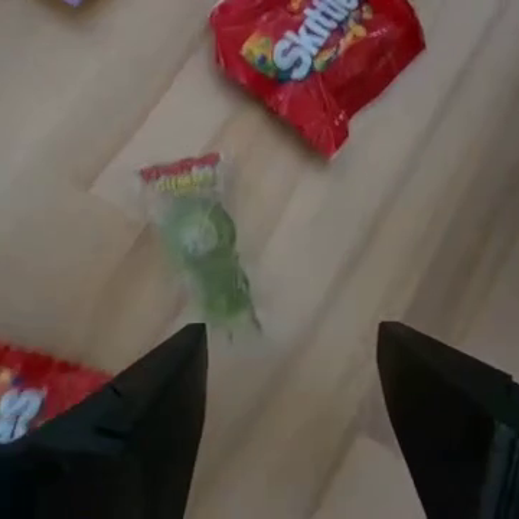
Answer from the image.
What does the small green packet located at (185, 182) measure across, in cm?
about 2.3 cm
How far would I have to move to get from the small green packet located at (185, 182) to the red packet located at (316, 52) in a straight line, in cm?
about 6.5 cm
How far from the camera would you say the red packet located at (316, 52) is, in cm?
about 16.3 cm
